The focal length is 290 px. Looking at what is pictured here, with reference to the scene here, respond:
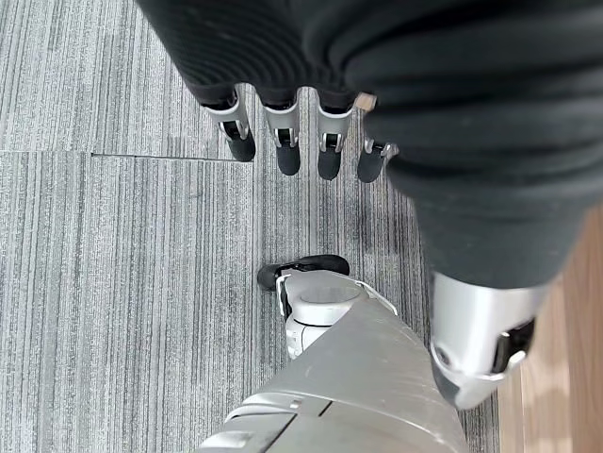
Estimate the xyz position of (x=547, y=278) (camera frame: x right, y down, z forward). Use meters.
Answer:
(0.050, 0.008, 0.062)

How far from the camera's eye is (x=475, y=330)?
0.073 m

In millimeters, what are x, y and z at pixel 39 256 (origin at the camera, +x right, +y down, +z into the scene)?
(-495, 25, 545)

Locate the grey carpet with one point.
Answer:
[114,283]

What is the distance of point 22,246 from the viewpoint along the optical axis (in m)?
0.544

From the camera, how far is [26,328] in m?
0.531

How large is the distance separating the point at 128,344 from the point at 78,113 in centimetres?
45.3

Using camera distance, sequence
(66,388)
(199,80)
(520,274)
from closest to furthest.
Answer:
1. (520,274)
2. (199,80)
3. (66,388)

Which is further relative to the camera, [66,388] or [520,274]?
[66,388]

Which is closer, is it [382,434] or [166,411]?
[382,434]

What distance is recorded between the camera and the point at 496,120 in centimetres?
4.7

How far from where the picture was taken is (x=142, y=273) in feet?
1.839

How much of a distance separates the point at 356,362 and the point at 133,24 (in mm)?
772

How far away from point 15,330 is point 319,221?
23.28 inches

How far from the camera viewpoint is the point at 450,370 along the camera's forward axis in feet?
0.274

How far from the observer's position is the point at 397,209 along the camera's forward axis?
62.6 centimetres

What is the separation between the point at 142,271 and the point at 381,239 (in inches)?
18.60

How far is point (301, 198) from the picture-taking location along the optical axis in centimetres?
60.6
